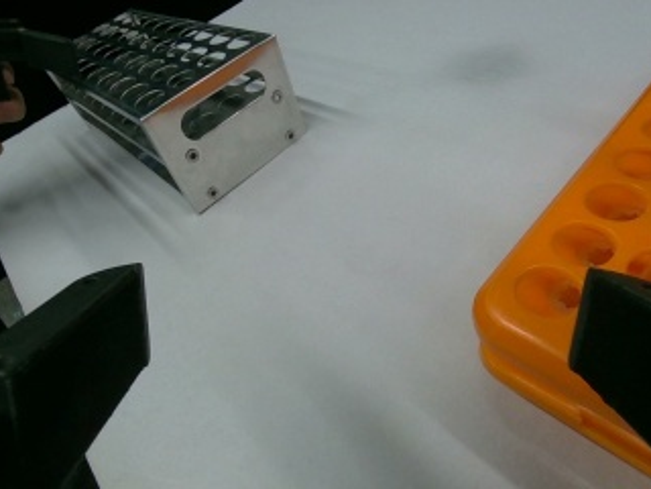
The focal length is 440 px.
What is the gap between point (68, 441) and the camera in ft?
0.21

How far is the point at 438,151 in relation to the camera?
0.27 meters

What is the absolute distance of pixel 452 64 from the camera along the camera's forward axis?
334mm

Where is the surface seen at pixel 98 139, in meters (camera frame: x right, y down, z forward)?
(-0.220, -0.102, 0.419)

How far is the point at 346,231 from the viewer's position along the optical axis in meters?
0.24

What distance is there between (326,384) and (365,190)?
121 mm

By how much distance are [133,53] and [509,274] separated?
12.12 inches

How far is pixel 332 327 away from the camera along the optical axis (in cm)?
20.6

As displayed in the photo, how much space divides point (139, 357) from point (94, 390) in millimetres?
15

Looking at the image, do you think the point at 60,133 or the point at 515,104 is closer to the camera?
the point at 515,104

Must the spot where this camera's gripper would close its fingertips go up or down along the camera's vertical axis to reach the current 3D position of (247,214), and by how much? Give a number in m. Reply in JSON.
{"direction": "up", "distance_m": 0.027}

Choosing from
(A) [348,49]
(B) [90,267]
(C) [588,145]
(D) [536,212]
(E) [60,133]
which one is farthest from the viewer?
(E) [60,133]

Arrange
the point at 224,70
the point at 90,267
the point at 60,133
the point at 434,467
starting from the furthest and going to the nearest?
the point at 60,133, the point at 90,267, the point at 224,70, the point at 434,467

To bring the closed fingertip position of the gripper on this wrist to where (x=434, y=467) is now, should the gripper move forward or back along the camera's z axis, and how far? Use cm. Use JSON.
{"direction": "forward", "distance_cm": 4.2}

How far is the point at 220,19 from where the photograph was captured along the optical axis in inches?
22.30

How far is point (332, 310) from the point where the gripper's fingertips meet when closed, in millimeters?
102

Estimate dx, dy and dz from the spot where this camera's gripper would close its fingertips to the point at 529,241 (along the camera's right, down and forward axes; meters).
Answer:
(0.063, -0.010, 0.038)

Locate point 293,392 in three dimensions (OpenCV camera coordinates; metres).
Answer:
(-0.014, 0.063, 0.189)

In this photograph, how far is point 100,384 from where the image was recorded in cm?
7.3

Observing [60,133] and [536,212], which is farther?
[60,133]

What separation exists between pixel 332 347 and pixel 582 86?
0.22 m

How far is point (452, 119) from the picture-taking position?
0.29 meters

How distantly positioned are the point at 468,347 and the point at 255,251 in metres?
0.13

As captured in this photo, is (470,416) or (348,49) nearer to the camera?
(470,416)

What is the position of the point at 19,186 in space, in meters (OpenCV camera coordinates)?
(-0.282, -0.053, 0.395)

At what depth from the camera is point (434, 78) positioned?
0.33 m

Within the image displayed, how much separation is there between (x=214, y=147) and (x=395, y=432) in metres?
0.20
